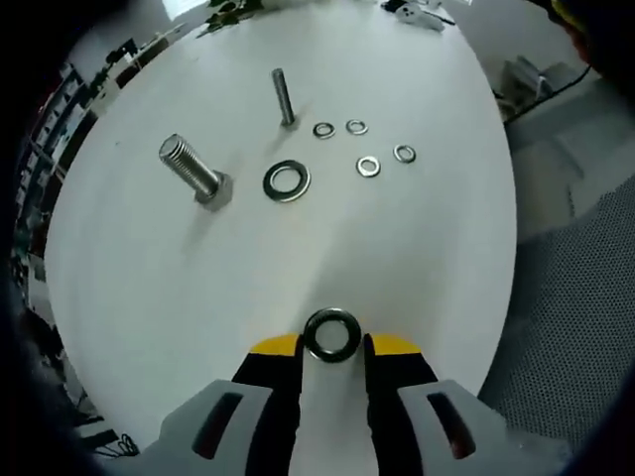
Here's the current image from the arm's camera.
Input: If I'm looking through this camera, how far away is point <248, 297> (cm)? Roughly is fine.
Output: 13 cm
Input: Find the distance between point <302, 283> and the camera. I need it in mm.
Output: 133 mm
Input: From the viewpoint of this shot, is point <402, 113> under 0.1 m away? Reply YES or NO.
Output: NO
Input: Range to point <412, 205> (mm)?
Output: 144 mm
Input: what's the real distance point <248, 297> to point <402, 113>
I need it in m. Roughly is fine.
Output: 0.21 m
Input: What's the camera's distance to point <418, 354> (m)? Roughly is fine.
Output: 0.08 m
